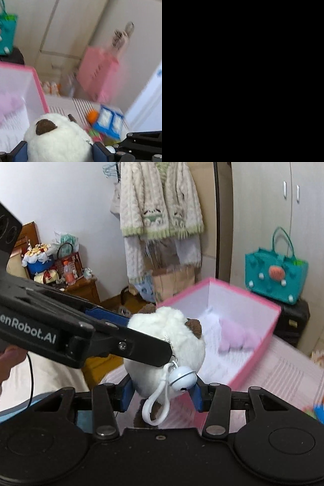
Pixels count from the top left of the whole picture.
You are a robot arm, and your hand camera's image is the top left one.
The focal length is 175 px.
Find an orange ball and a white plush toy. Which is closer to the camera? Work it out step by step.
Orange ball: pixel (92, 115), depth ≈ 54.3 cm
White plush toy: pixel (60, 151), depth ≈ 13.9 cm
Depths: 13.9 < 54.3
Closer to the camera: white plush toy
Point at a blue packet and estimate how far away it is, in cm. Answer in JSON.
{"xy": [109, 122], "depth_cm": 49.3}
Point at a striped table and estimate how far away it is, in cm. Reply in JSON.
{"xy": [76, 104], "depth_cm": 60.6}
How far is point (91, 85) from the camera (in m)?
1.06
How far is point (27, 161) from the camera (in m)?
0.15
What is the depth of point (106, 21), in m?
1.11
